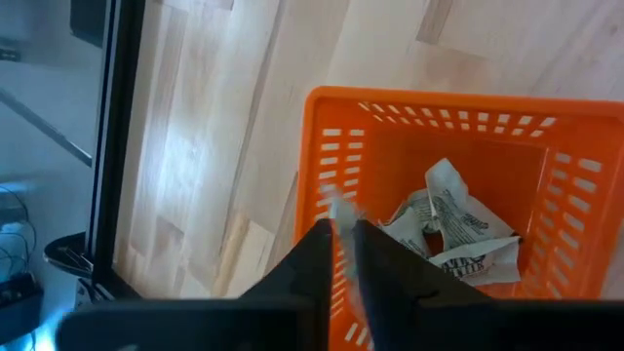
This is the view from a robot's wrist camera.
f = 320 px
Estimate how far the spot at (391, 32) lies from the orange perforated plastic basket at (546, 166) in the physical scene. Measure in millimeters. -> approx. 102 millimeters
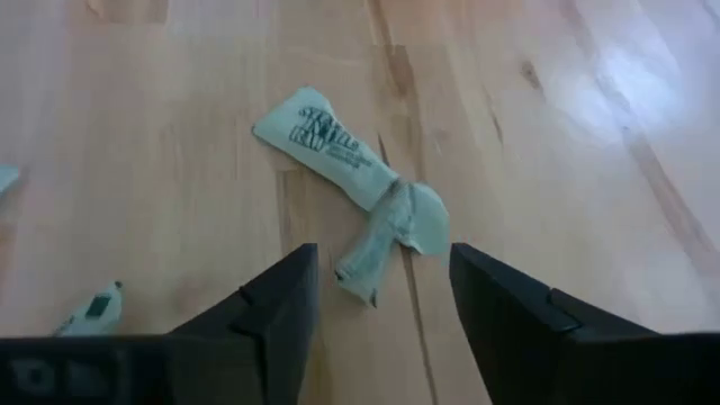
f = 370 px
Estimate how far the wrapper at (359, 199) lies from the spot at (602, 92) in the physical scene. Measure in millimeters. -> approx. 143 millimeters
